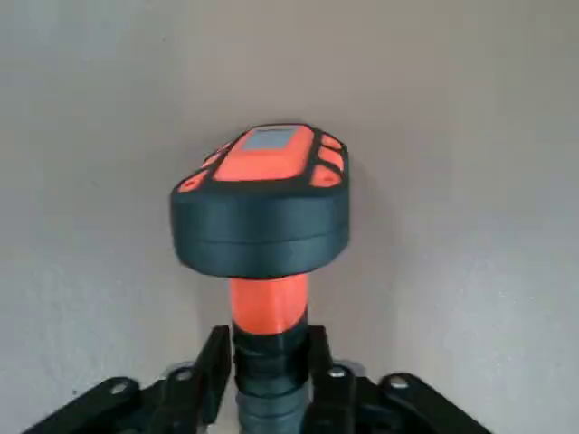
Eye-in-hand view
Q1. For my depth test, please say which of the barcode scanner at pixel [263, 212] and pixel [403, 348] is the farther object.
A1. Looks like pixel [403, 348].

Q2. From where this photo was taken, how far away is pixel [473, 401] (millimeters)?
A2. Estimated at 195 mm.

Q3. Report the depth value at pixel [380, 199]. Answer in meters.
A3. I'd say 0.190 m.

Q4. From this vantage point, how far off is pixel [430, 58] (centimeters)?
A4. Maybe 18.3 cm.

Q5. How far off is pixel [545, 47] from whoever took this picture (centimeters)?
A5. 17.8 cm or so.

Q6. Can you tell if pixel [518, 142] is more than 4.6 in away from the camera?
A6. Yes

